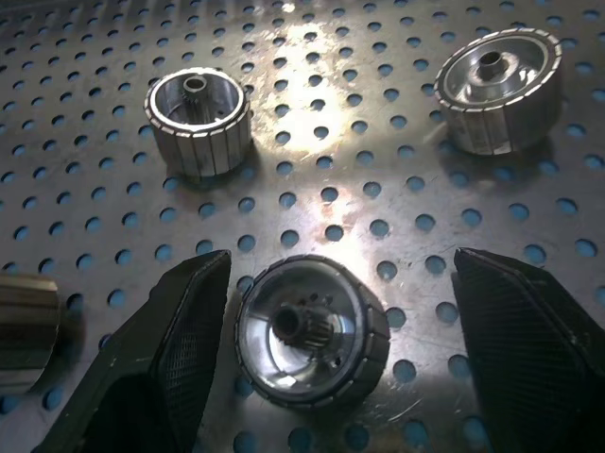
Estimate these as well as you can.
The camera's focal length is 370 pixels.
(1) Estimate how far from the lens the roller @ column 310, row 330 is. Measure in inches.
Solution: Approximately 3.5 inches.
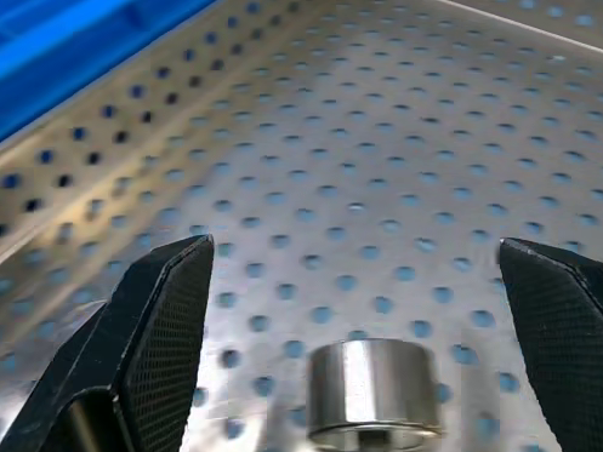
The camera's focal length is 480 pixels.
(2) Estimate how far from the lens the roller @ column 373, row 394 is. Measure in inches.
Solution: Approximately 5.0 inches.
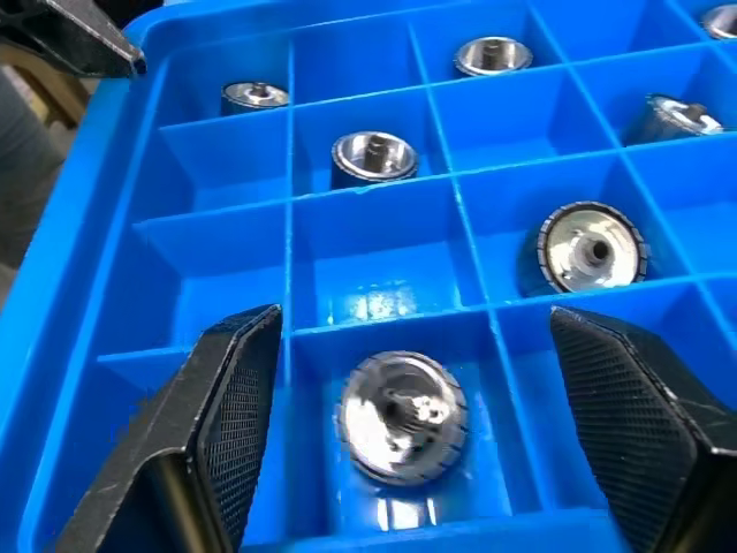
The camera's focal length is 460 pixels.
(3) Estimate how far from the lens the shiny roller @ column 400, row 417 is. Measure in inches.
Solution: Approximately 4.7 inches.
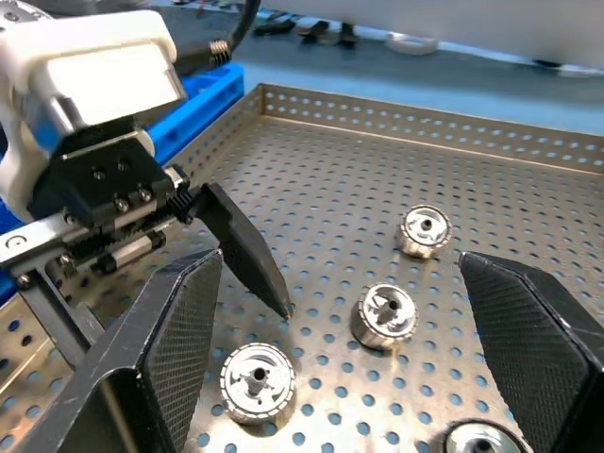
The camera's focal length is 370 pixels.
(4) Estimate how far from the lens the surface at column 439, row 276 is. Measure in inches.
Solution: Approximately 10.7 inches.
